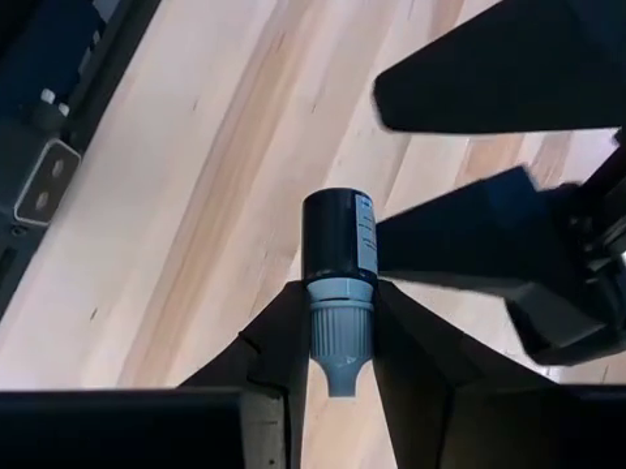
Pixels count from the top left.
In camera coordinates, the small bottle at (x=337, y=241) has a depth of 3.8in.
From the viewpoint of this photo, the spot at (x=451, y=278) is 4.9in away.
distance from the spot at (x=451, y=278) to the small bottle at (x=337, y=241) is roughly 1.8in
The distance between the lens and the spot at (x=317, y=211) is 4.0in.
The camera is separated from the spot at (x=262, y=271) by 10.6in.
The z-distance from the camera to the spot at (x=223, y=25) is 10.5in.
